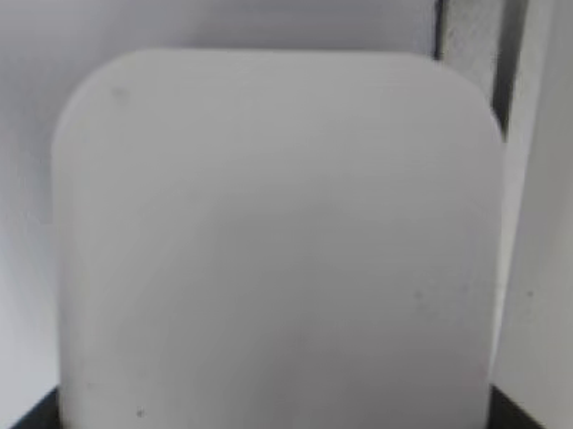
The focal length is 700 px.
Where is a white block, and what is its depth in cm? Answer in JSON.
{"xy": [273, 348], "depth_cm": 9.9}
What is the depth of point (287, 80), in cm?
9.2
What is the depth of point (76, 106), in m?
0.094
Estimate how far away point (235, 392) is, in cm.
10.0
